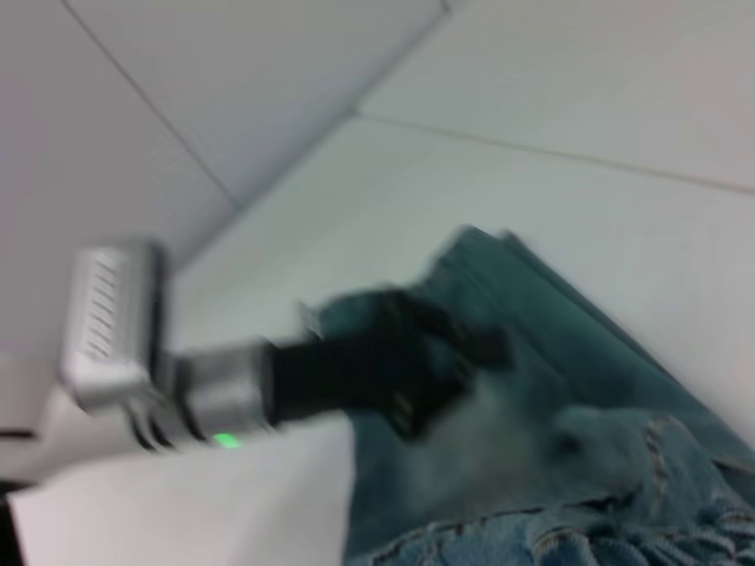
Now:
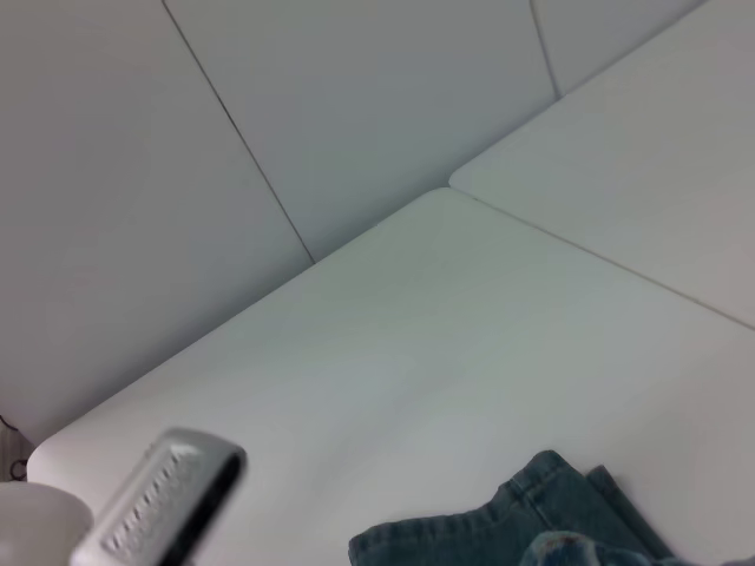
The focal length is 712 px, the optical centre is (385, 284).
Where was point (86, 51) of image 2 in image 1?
out of view
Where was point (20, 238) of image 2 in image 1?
out of view
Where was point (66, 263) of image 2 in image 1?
[10, 259]
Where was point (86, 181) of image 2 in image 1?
[14, 175]
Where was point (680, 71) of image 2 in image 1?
out of view
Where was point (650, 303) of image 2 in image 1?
[557, 184]
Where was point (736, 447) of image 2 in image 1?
[639, 281]
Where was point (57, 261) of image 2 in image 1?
out of view
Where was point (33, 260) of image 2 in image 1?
out of view
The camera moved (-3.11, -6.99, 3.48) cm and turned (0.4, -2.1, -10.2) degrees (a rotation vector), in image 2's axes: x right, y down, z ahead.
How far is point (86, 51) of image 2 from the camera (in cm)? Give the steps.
Match in image 1: out of view, so can't triangulate
Depth ≈ 70.8 cm
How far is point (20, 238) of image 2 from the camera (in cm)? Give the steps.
Match in image 1: out of view, so can't triangulate
Depth ≈ 74.8 cm
